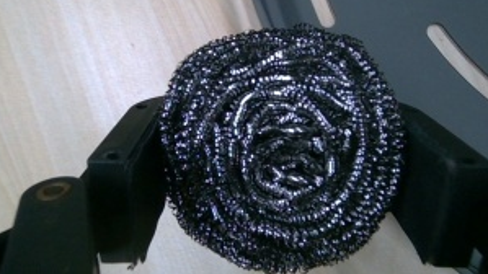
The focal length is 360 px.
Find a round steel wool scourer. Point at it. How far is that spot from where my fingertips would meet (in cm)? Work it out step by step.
Where the fingertips would meet: pixel (264, 115), depth ≈ 11.2 cm
Round steel wool scourer: pixel (281, 123), depth ≈ 6.3 cm
Ahead = object depth − fingertip depth = 6.3 − 11.2 = -4.9 cm
Right of the fingertips ≈ -0.1 cm
Down from the fingertips ≈ -0.1 cm
Distance = √(ahead² + right² + down²) = √((-4.9)² + (-0.1)² + (-0.1)²) = 4.9 cm
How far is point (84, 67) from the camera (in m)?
0.19
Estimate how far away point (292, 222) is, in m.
0.06
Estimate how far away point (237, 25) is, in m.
0.18
